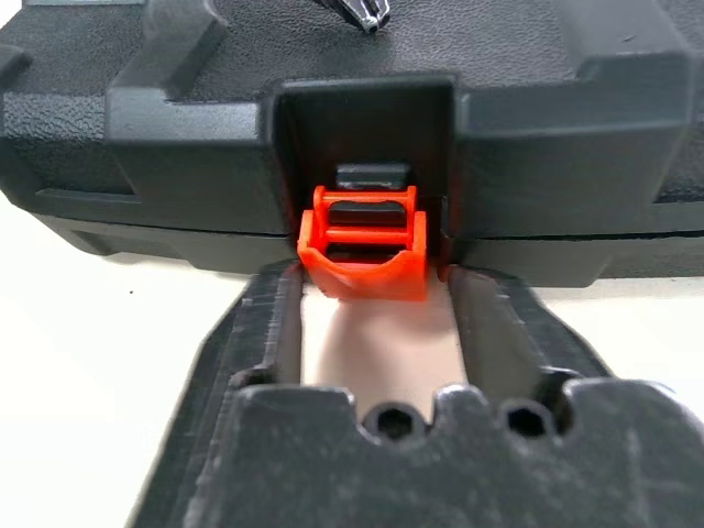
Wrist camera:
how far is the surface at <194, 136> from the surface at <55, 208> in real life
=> 5.1cm
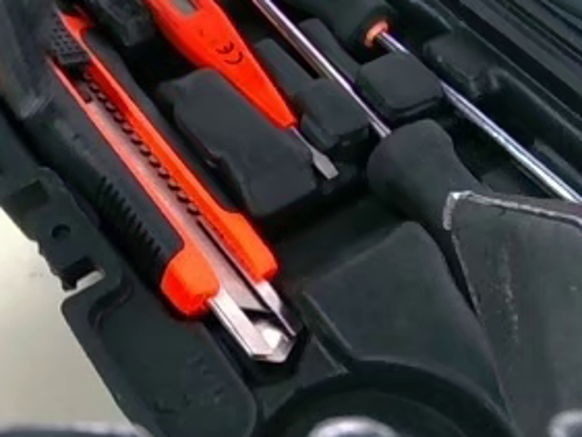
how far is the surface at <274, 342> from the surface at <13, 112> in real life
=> 9.7cm
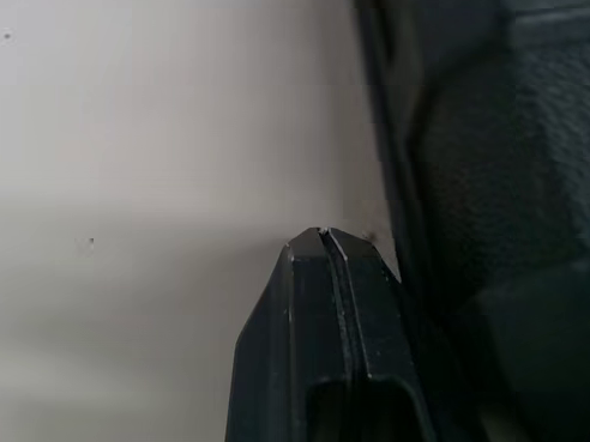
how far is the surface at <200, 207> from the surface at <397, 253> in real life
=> 4.6cm
